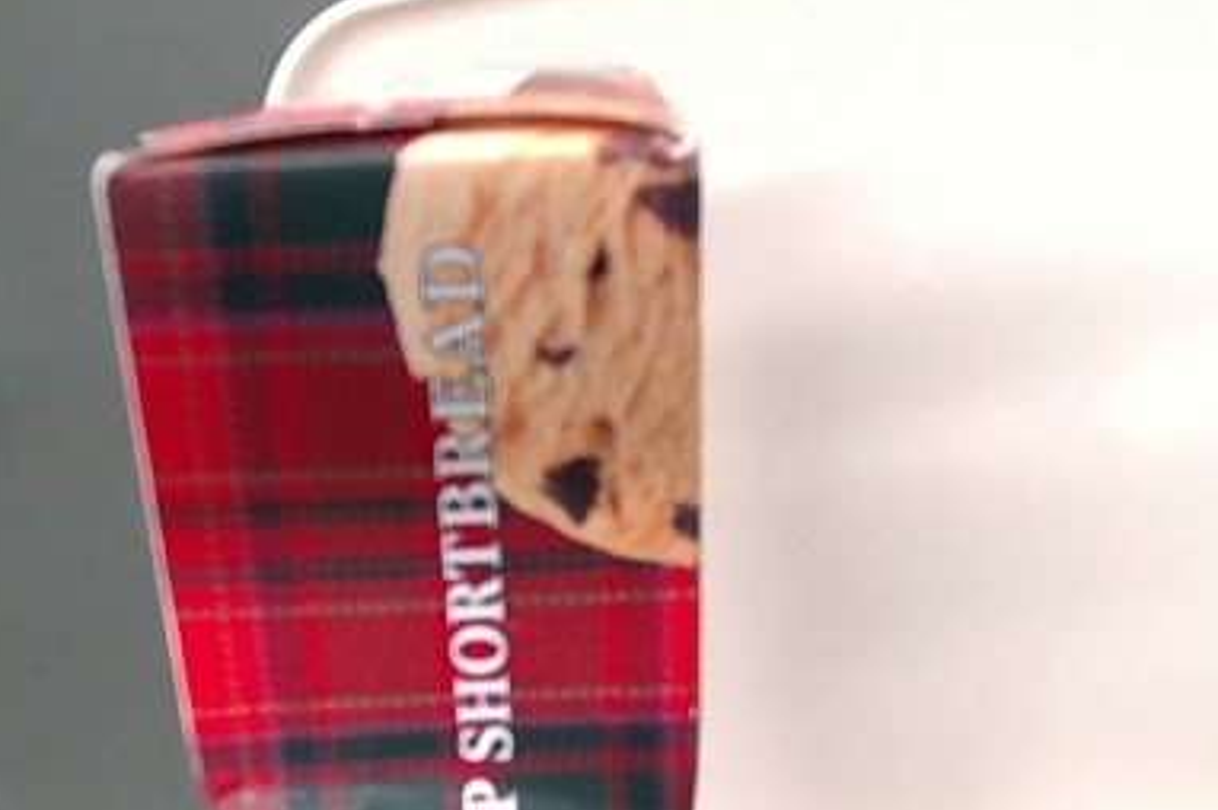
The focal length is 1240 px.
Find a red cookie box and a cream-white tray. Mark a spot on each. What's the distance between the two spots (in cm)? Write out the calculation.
Red cookie box: pixel (444, 671), depth ≈ 8.3 cm
Cream-white tray: pixel (1159, 352), depth ≈ 30.5 cm
Offset in the image plane ≈ 15.7 cm
Depth offset = 30.5 - 8.3 = 22.2 cm
Straight-line distance = √(offset in the image plane² + depth offset²) = √(15.7² + 22.2²) = 27.2 cm
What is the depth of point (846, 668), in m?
0.343
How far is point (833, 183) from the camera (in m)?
0.300
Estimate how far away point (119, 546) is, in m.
0.359
